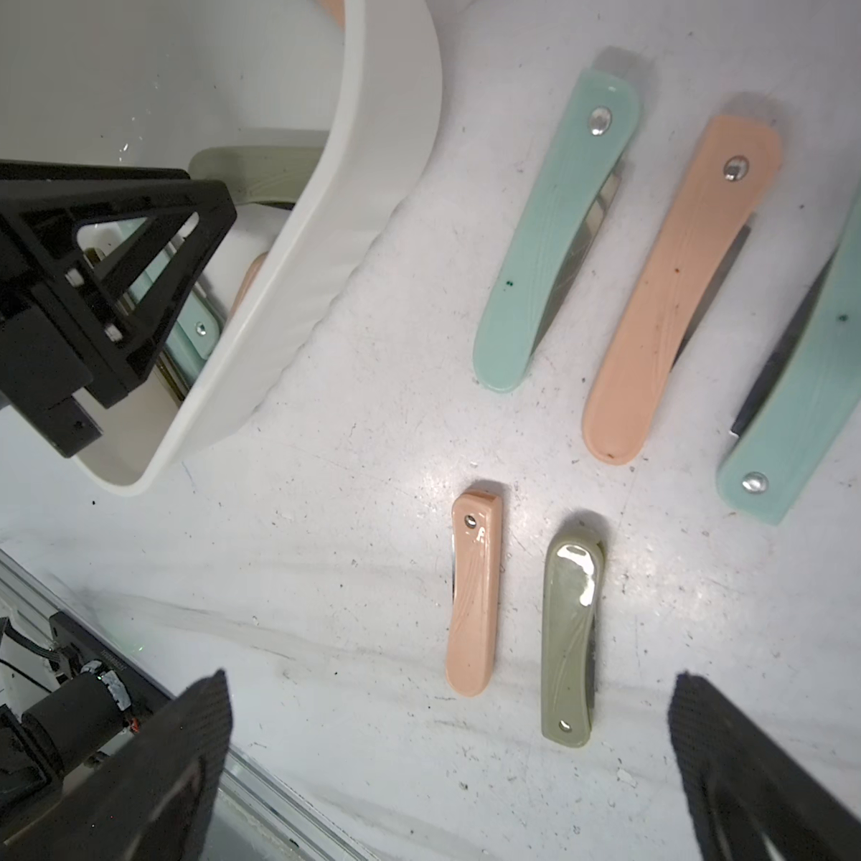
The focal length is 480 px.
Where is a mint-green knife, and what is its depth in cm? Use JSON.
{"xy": [575, 186], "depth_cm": 15.0}
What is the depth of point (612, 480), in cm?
17.9
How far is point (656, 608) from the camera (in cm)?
18.4
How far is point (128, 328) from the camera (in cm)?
17.8
